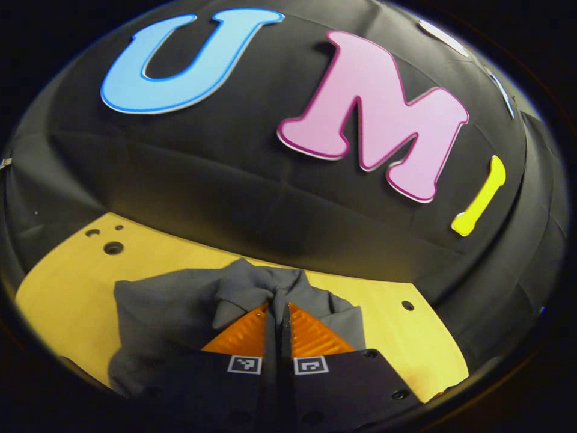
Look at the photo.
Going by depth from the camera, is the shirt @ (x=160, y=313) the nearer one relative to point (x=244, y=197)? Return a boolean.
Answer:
True
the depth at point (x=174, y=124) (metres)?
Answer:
0.242 metres.
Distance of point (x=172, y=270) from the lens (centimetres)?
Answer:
34.8 centimetres.
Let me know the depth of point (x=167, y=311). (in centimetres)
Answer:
22.6 centimetres.
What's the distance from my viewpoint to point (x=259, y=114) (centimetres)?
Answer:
25.1 centimetres.
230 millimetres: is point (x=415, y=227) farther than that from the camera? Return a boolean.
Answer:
True
